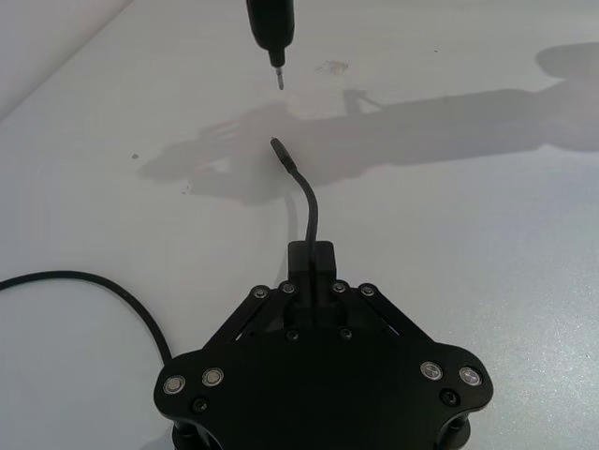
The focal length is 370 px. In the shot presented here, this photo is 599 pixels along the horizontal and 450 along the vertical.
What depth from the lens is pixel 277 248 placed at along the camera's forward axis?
0.736ft

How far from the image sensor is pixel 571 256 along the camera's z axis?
21.1cm

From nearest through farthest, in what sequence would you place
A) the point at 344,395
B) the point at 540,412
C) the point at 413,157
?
the point at 344,395, the point at 540,412, the point at 413,157

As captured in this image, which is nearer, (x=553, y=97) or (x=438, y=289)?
(x=438, y=289)

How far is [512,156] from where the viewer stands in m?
0.254

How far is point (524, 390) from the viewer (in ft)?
0.573

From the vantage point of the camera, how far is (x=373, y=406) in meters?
0.091

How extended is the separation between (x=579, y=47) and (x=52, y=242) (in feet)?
1.467

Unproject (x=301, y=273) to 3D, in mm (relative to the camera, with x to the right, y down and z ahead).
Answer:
(0, 23, 157)

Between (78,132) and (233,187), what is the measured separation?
150mm

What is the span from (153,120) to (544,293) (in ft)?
0.981

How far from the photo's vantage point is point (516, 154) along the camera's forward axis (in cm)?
25.5

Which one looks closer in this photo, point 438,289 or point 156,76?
point 438,289

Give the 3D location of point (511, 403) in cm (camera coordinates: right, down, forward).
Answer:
(9.9, 8.7, 17.2)

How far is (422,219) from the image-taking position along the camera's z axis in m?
0.230

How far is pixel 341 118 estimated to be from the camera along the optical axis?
0.945 feet

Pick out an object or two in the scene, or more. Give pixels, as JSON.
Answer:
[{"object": "cable", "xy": [311, 211]}]

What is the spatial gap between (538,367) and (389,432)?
0.136 meters
